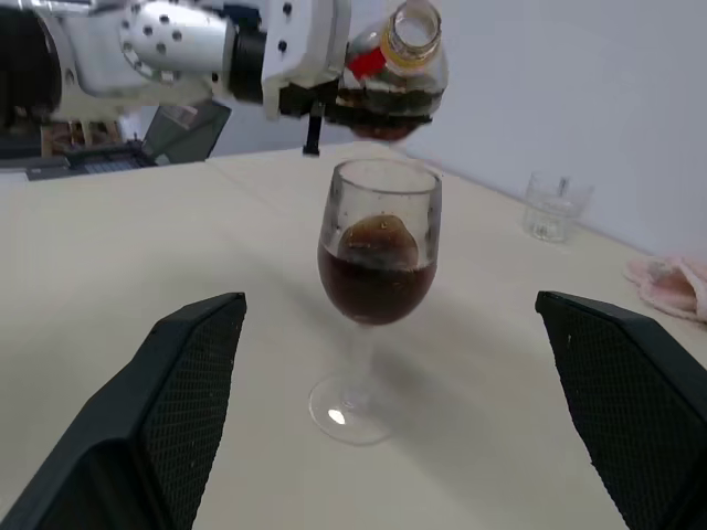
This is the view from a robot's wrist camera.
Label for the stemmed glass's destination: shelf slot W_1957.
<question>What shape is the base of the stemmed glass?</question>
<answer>It is a flat, round disc.</answer>
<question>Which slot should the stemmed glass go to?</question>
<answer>It should go to shelf slot W_1957.</answer>
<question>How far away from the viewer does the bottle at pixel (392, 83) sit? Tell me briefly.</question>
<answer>Somewhere near 26.2 centimetres.</answer>
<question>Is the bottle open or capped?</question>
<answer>The bottle is open, with no cap on it.</answer>
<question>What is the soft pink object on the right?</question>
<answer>It is a piece of pink cloth.</answer>
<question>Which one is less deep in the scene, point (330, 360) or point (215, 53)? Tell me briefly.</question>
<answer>Point (215, 53), it seems.</answer>
